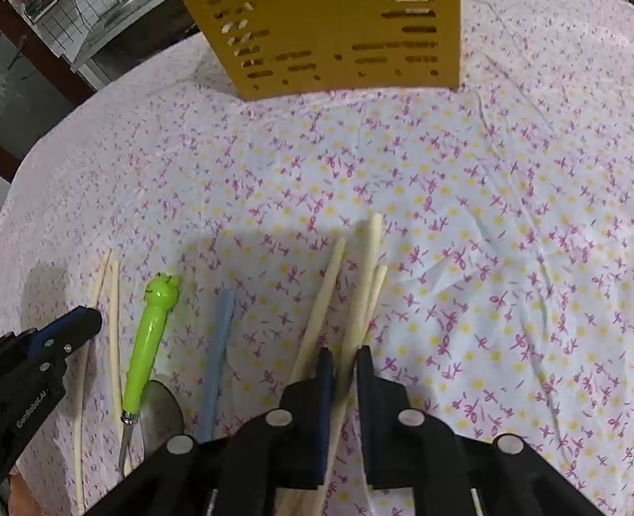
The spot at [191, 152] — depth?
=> 0.207 metres
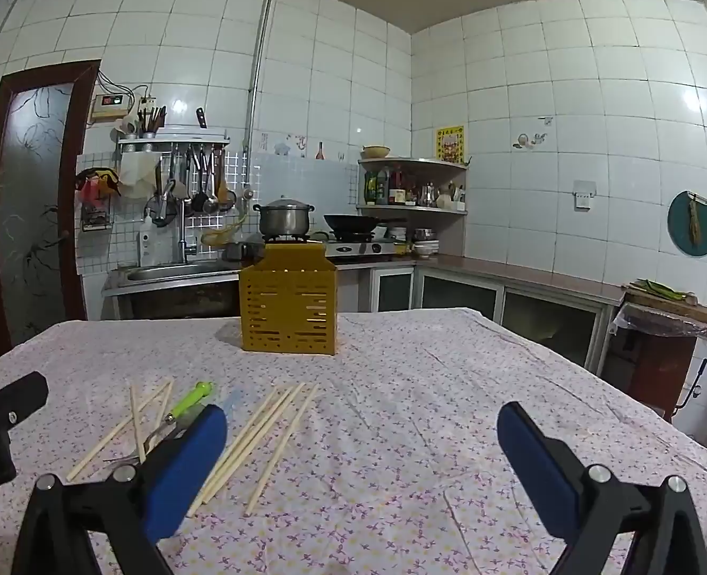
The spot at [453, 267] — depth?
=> 1.637 metres
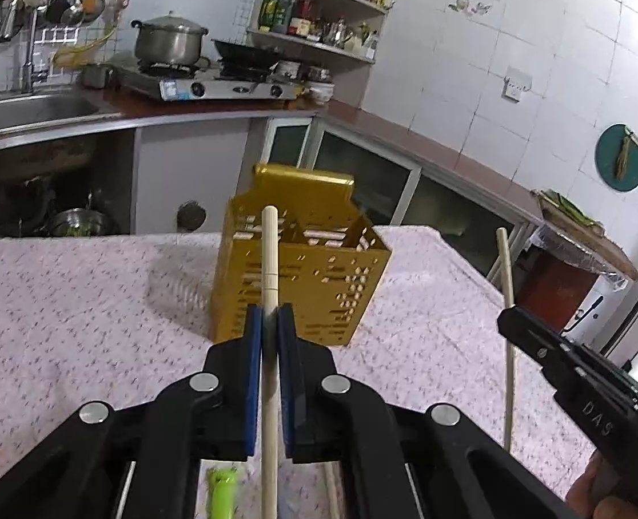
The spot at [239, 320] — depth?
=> 0.330 metres
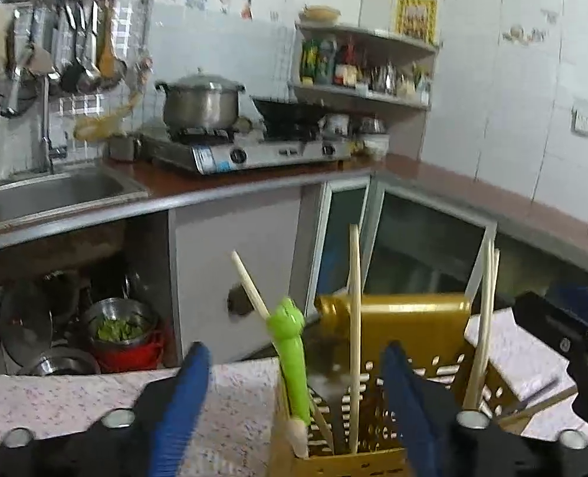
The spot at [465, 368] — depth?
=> 0.235 metres
